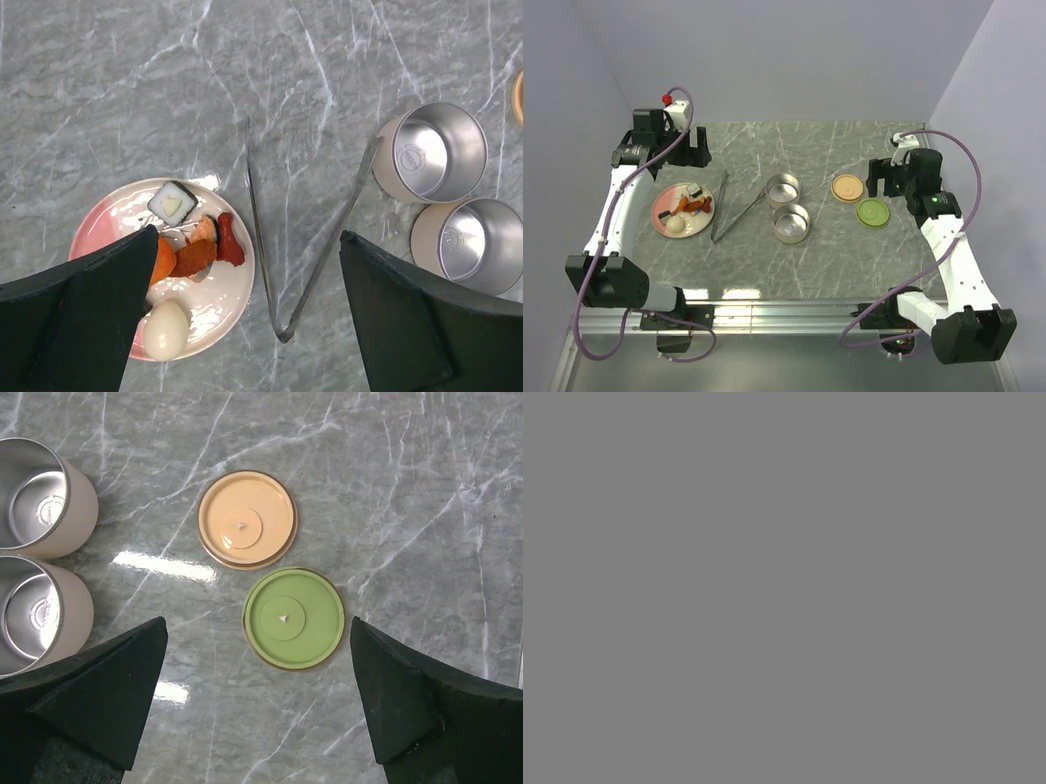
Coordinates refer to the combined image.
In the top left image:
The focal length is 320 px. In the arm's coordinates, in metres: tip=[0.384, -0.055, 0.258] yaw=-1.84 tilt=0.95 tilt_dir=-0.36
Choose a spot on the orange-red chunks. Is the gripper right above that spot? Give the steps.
Orange-red chunks: at (195, 258)
Going straight down, the gripper lands at: (231, 224)
Offset right in the image ≈ -0.038 m
Offset up in the image ≈ -0.036 m
Image right, in the arm's axes = (cos(yaw), sin(yaw)) = (cos(-1.84), sin(-1.84)) = (-0.266, -0.964)
Image up, in the arm's axes = (-sin(yaw), cos(yaw)) = (0.964, -0.266)
Move = offset right × image right + offset up × image up = -0.038 × (-0.266, -0.964) + (-0.036) × (0.964, -0.266) = (-0.025, 0.046) m
New position = tip + move = (0.384, -0.055) + (-0.025, 0.046) = (0.359, -0.009) m
Distance to move = √((-0.025)² + 0.046²) = 0.052 m
Lined up (within 0.02 m)? 0.052 ≥ 0.02, so no
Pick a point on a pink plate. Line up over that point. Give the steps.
Pink plate: at (98, 229)
Going straight down, the gripper lands at: (231, 224)
Offset right in the image ≈ -0.150 m
Offset up in the image ≈ -0.007 m
Image right, in the arm's axes = (cos(yaw), sin(yaw)) = (cos(-1.84), sin(-1.84)) = (-0.266, -0.964)
Image up, in the arm's axes = (-sin(yaw), cos(yaw)) = (0.964, -0.266)
Move = offset right × image right + offset up × image up = -0.150 × (-0.266, -0.964) + (-0.007) × (0.964, -0.266) = (0.033, 0.146) m
New position = tip + move = (0.384, -0.055) + (0.033, 0.146) = (0.417, 0.091) m
Distance to move = √(0.033² + 0.146²) = 0.150 m
Already lined up (within 0.02 m)? 0.150 ≥ 0.02, so no
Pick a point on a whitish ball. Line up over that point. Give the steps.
Whitish ball: at (166, 329)
Going straight down, the gripper lands at: (231, 224)
Offset right in the image ≈ -0.067 m
Offset up in the image ≈ -0.109 m
Image right, in the arm's axes = (cos(yaw), sin(yaw)) = (cos(-1.84), sin(-1.84)) = (-0.266, -0.964)
Image up, in the arm's axes = (-sin(yaw), cos(yaw)) = (0.964, -0.266)
Move = offset right × image right + offset up × image up = -0.067 × (-0.266, -0.964) + (-0.109) × (0.964, -0.266) = (-0.087, 0.094) m
New position = tip + move = (0.384, -0.055) + (-0.087, 0.094) = (0.297, 0.039) m
Distance to move = √((-0.087)² + 0.094²) = 0.128 m
Already lined up (within 0.02 m)? 0.128 ≥ 0.02, so no
